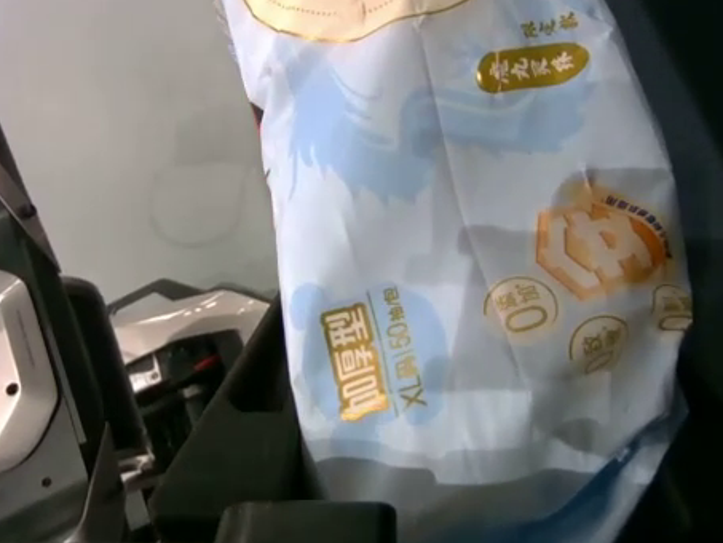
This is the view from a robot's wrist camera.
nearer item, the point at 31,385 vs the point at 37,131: The point at 31,385.
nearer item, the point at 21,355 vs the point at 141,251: The point at 21,355.
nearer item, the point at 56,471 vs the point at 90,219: The point at 56,471.
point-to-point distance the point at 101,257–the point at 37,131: 11.6 inches.
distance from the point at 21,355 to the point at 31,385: 0.8 inches.
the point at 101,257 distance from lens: 44.6 inches.
